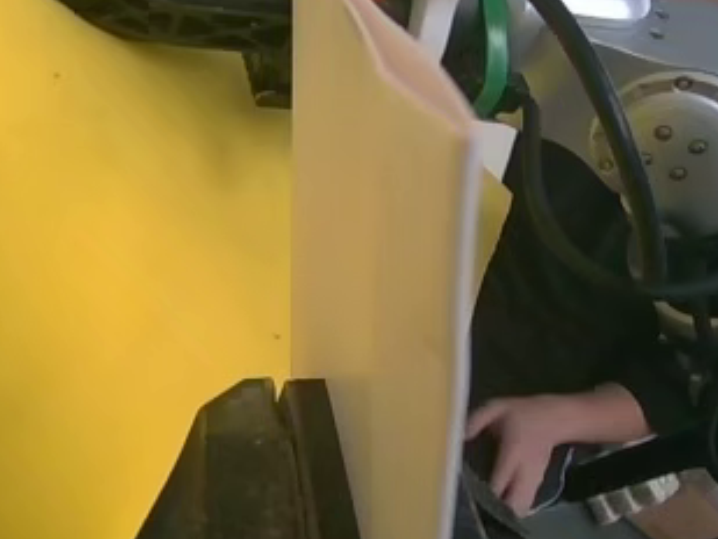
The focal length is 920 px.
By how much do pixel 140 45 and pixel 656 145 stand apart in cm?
16.1

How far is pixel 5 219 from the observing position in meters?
0.20

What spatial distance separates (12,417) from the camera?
167mm

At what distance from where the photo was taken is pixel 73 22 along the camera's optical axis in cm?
25.9

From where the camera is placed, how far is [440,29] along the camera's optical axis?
28.9 centimetres

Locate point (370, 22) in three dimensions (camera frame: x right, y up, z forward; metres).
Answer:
(0.001, 0.019, 0.074)

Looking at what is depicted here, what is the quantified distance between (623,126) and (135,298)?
0.13 metres

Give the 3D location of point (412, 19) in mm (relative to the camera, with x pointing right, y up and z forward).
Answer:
(15, 74, 285)

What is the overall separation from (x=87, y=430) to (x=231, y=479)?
12.1cm

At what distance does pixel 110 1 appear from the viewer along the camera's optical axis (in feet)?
0.85

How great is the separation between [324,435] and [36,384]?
120 millimetres

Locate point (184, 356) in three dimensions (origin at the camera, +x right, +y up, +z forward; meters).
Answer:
(-0.042, -0.021, 0.218)

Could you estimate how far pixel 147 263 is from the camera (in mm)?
227

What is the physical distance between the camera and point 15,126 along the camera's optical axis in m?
0.21

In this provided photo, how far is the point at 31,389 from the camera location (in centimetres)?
17.4

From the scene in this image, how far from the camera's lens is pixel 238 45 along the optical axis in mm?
276
